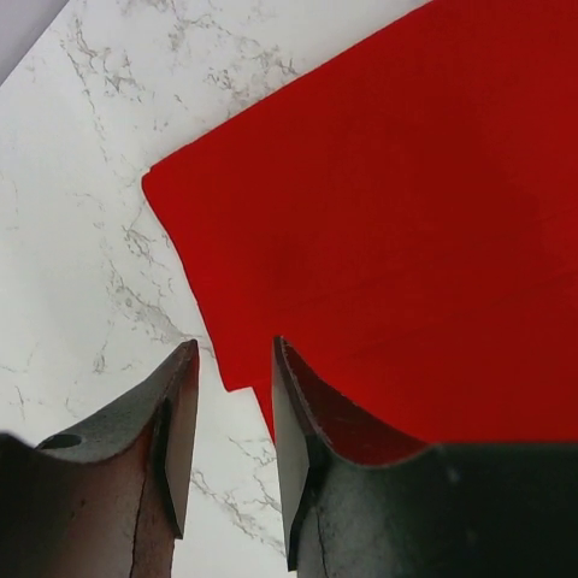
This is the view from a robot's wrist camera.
distance left right from fingers to the red cloth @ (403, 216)? Use inches. No need to be exact. Format: JSON Use signs: + is right.
Answer:
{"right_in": 3}
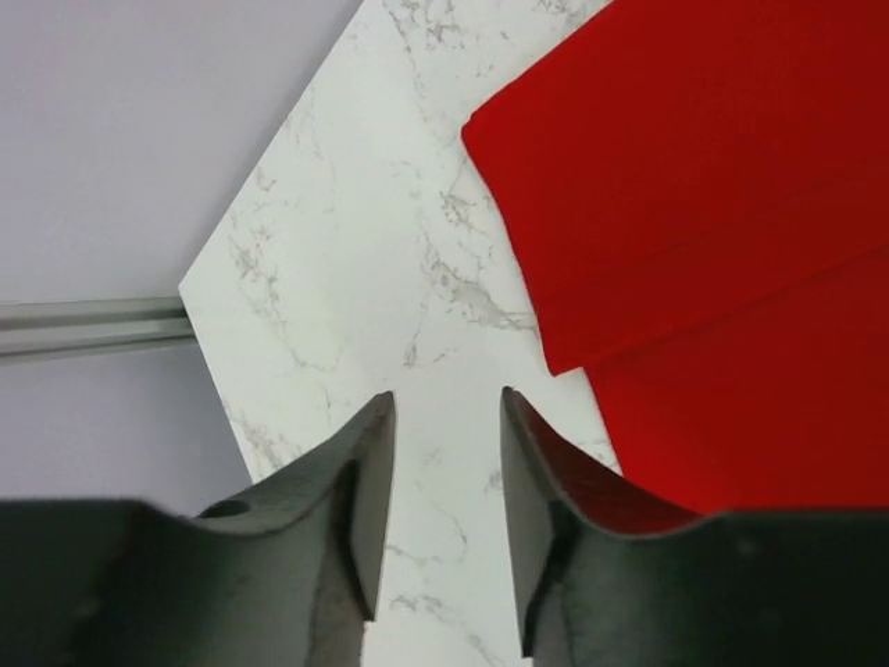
distance left right from fingers to the red cloth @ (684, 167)? Use inches. No need to be exact. Format: JSON Positive means right.
Answer:
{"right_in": 3}
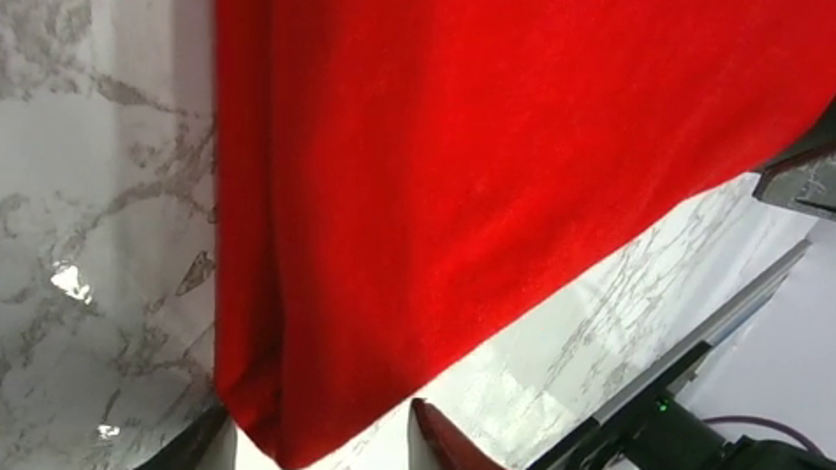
distance left right from fingers to the red cloth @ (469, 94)? Use inches. No need to be exact. Format: JSON Positive means right.
Answer:
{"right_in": 1}
